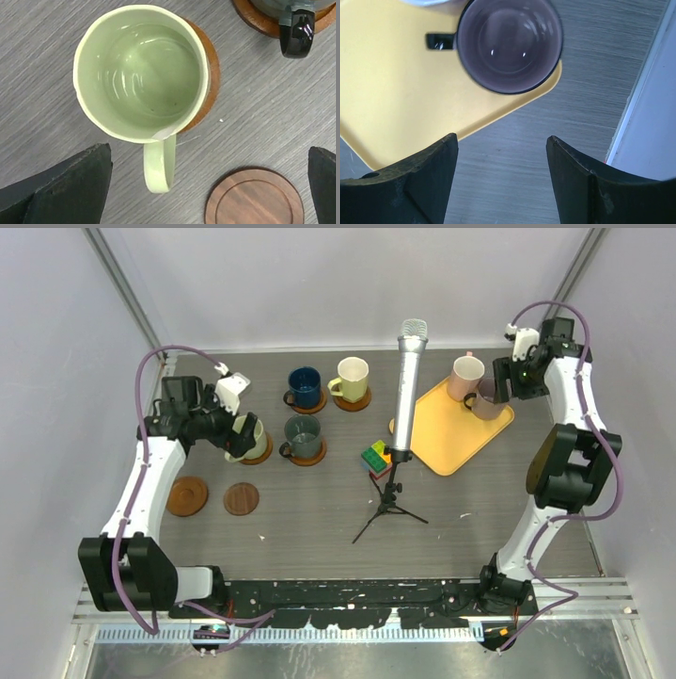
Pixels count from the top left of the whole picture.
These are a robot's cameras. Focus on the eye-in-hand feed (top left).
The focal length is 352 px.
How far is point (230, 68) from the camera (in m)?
0.318
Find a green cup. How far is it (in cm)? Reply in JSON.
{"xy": [140, 71], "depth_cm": 30.7}
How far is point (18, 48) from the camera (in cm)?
32.3
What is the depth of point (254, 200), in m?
0.316
